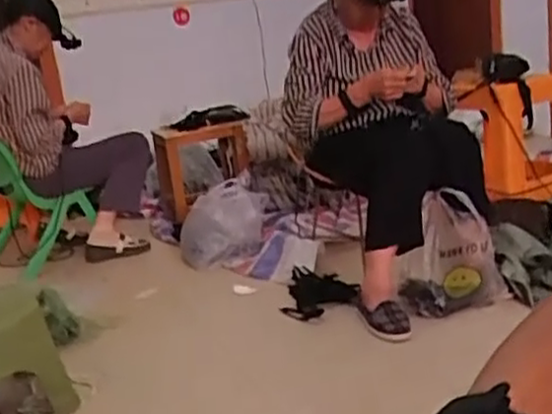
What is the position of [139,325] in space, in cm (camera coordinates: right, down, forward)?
(-36.3, 31.5, 189.2)

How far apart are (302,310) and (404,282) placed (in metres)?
0.273

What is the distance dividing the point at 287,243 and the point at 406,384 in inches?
30.50

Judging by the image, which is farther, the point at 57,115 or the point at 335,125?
the point at 57,115

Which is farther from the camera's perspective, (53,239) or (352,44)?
(53,239)

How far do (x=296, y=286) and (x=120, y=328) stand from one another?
1.632 feet

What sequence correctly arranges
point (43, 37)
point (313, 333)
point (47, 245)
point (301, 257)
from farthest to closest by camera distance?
point (47, 245)
point (43, 37)
point (301, 257)
point (313, 333)

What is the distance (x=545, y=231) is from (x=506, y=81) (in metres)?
0.473

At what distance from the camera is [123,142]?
2.718m

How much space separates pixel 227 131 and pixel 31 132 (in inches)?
27.85

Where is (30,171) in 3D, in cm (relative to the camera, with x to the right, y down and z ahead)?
(-86.4, -12.6, 250.5)

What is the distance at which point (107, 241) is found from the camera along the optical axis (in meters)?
2.566

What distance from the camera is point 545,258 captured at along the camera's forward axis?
185.1 centimetres

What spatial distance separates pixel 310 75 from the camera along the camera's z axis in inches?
72.50

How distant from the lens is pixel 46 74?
104.68 inches

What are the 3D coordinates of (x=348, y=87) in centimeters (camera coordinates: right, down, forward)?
(19.3, -31.9, 189.6)

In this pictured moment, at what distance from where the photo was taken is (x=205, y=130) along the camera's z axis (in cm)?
282.9

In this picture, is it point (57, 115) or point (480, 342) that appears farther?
point (57, 115)

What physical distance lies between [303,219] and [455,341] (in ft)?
3.411

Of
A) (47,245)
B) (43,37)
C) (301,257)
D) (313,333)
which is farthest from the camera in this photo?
(47,245)

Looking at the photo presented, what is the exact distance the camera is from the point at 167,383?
1.559 meters

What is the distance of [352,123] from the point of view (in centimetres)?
181.1

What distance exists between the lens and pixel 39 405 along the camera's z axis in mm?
1567
